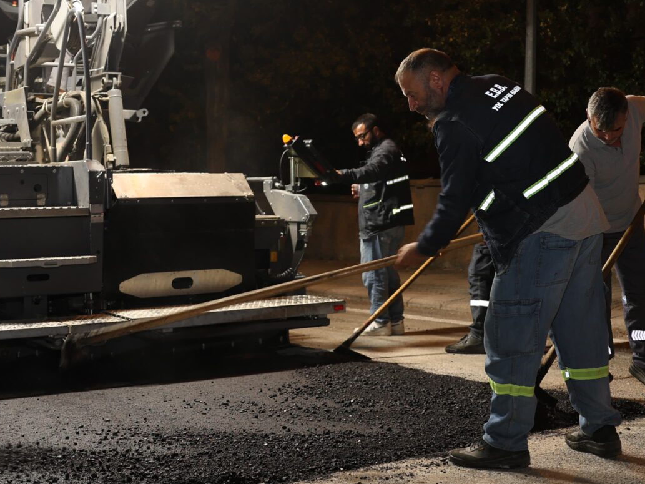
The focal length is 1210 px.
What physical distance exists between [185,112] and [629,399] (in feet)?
57.8

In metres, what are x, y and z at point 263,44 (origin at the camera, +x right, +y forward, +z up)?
(-1.07, 21.76, 3.59)

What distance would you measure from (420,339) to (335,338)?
25.2 inches

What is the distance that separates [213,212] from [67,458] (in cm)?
269

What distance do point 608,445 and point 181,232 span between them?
3.22m

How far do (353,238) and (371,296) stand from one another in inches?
394

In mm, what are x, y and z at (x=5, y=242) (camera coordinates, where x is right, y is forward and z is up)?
(-1767, 6648, 0)

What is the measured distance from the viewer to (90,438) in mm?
5544

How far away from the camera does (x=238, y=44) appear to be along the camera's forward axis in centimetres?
2181

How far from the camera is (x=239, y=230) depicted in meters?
7.66

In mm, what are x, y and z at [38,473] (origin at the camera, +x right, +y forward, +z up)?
(-1144, 4852, -930)

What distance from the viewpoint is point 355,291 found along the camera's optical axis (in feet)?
45.7

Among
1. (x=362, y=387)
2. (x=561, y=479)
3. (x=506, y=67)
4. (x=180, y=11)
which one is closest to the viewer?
(x=561, y=479)

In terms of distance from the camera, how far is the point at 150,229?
287 inches

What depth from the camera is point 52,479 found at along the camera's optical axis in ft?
15.6

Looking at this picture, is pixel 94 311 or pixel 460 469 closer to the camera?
pixel 460 469

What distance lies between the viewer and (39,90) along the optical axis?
318 inches

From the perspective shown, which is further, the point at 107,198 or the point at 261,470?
the point at 107,198

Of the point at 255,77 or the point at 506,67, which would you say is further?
the point at 255,77

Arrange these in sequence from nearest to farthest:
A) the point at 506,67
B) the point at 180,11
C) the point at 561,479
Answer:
the point at 561,479 → the point at 506,67 → the point at 180,11

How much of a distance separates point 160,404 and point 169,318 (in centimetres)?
45

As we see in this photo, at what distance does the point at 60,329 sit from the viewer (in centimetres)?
656

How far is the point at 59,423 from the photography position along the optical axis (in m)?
5.87
